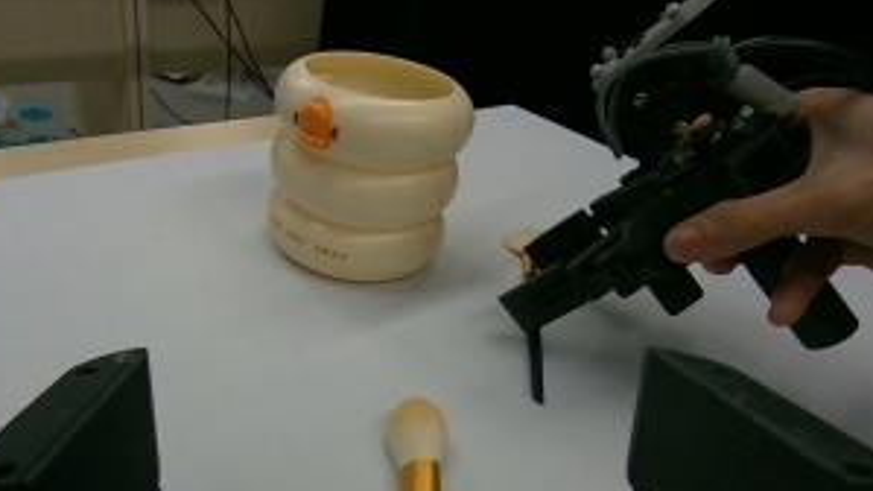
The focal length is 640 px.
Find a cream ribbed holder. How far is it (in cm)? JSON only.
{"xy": [372, 112], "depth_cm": 28.9}
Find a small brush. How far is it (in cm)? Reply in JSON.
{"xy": [416, 425], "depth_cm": 24.9}
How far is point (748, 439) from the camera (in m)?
0.08
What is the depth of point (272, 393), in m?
0.27
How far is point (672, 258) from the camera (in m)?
0.27
